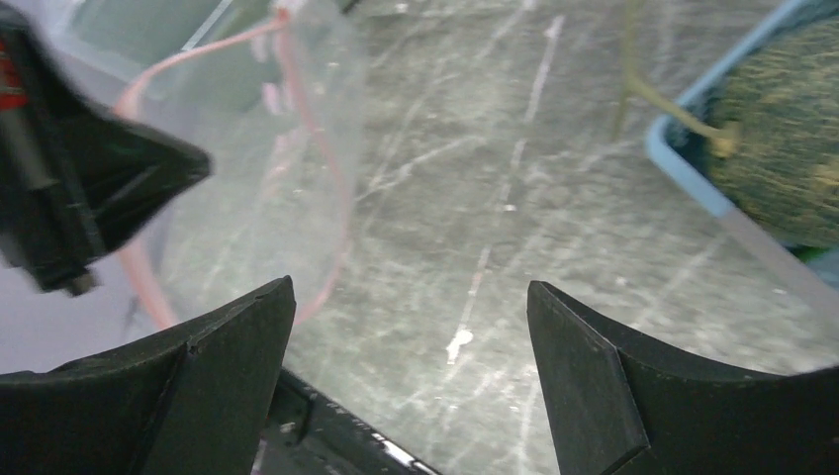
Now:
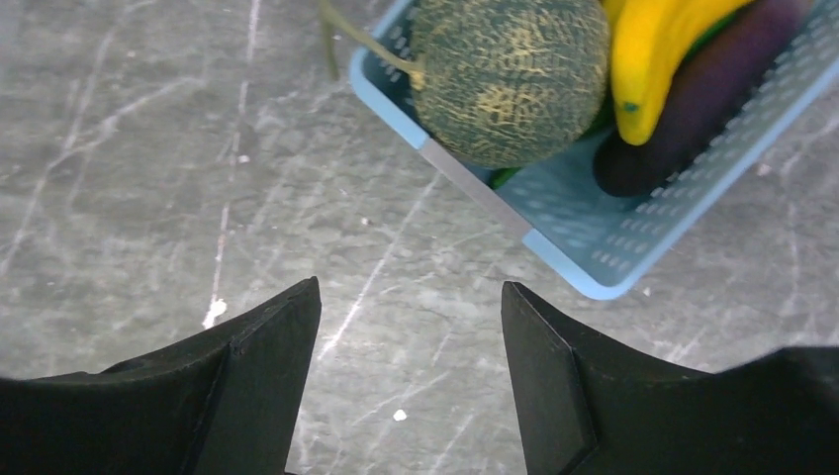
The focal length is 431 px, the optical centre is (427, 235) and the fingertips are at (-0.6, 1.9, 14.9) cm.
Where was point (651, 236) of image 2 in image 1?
out of view
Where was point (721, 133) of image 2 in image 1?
out of view
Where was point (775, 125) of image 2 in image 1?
out of view
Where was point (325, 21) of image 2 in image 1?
[624, 89]
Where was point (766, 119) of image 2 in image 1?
out of view
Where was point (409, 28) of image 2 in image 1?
[712, 95]
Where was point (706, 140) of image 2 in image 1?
out of view
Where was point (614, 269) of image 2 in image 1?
out of view
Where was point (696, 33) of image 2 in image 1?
out of view
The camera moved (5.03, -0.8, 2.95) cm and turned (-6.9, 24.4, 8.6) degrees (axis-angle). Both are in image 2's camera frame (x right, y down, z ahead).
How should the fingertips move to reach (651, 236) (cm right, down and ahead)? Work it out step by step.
Match in image 1: out of view, so can't triangulate
Depth by eye ≈ 25.8 cm
Right of the camera ≈ 13.6 cm
Down from the camera ≈ 0.0 cm
Offset = (right, down, depth) - fingertips = (13.6, 0.0, 25.8) - (-0.6, 1.9, 14.9) = (14.2, -1.9, 10.9) cm
If I closed now, would that point be between the fingertips? no
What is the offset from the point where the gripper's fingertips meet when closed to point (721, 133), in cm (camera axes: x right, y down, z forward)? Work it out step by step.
Match in image 1: out of view, so can't triangulate
Depth by eye ≈ 27.7 cm
Right of the camera ≈ 19.2 cm
Down from the camera ≈ -6.7 cm
Offset = (right, down, depth) - fingertips = (19.2, -6.7, 27.7) - (-0.6, 1.9, 14.9) = (19.8, -8.6, 12.8) cm
If I closed now, would that point be between the fingertips? no
